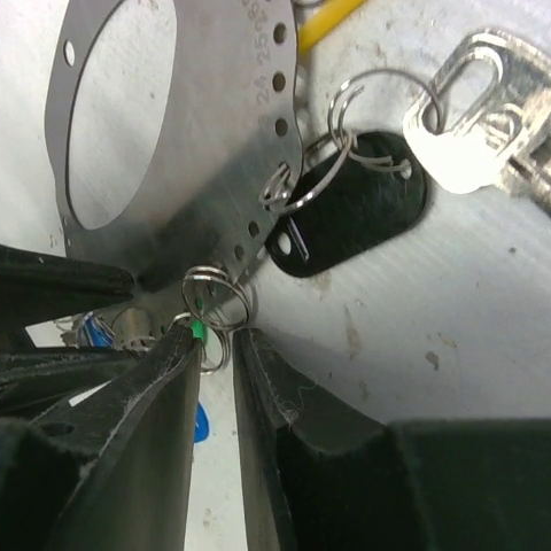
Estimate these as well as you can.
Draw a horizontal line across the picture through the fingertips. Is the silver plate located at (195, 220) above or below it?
The silver plate located at (195, 220) appears above the fingertips in the picture.
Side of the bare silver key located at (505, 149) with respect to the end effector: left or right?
For the bare silver key located at (505, 149), it's right.
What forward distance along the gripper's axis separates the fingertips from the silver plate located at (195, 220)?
2.9 centimetres more.
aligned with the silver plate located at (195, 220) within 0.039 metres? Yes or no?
Yes
